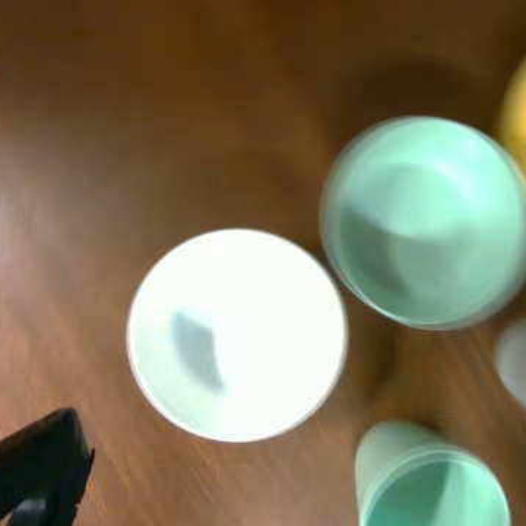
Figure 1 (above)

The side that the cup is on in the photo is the right.
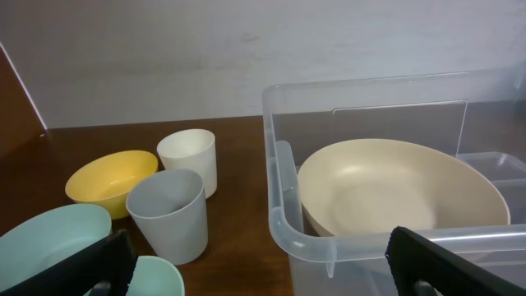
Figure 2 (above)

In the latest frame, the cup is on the left.
